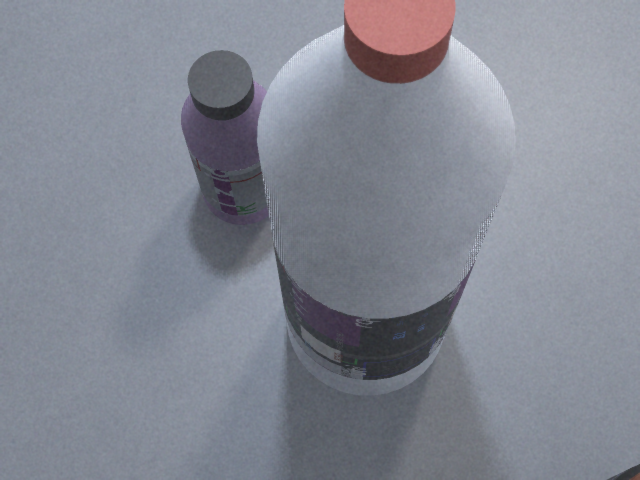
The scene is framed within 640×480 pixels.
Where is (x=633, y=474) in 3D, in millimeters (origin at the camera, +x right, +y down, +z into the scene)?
(138, 103, 454)

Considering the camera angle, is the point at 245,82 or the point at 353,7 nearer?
the point at 353,7

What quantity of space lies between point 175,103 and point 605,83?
0.844 ft

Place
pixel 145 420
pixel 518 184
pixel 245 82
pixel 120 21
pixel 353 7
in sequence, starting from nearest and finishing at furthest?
pixel 353 7 < pixel 245 82 < pixel 145 420 < pixel 518 184 < pixel 120 21

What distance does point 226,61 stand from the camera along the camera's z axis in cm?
48.0

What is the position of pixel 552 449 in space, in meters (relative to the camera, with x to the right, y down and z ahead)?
(0.123, 0.110, 0.544)

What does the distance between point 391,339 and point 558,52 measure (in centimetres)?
26.5

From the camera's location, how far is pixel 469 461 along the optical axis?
54.3 centimetres

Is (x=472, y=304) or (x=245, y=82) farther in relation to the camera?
(x=472, y=304)

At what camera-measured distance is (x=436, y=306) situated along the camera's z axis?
41.7 centimetres

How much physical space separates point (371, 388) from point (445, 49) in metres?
0.28

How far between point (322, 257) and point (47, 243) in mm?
278

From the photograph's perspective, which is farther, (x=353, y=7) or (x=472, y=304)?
(x=472, y=304)

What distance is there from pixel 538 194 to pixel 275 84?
0.28 metres

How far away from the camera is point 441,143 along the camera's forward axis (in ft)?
1.02

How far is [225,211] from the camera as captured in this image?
573mm

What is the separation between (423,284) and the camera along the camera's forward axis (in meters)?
0.38

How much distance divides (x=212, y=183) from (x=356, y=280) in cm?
19.1

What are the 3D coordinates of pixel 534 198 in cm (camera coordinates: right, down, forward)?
(12.3, -2.4, 59.3)

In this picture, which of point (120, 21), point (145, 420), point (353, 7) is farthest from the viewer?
point (120, 21)

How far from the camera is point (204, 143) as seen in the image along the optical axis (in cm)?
50.1

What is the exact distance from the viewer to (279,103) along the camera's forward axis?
0.34 metres

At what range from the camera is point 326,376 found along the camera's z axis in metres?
0.54
